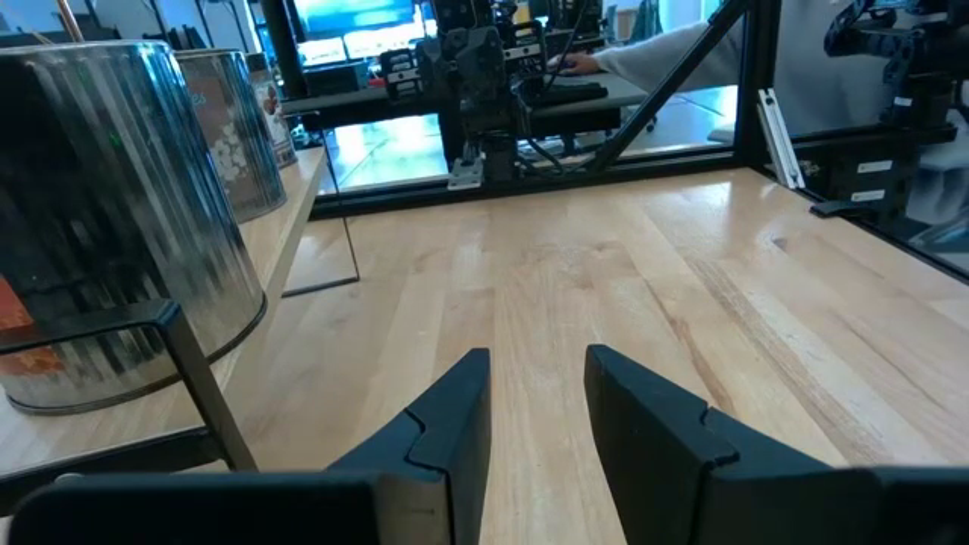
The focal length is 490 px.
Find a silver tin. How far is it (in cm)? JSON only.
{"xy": [214, 67], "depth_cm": 25.7}
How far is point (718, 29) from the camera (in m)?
0.651
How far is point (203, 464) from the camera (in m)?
0.127
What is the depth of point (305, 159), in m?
0.438
